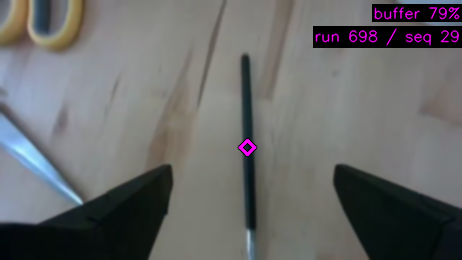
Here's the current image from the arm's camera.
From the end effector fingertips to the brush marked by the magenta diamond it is 3.8 centimetres.
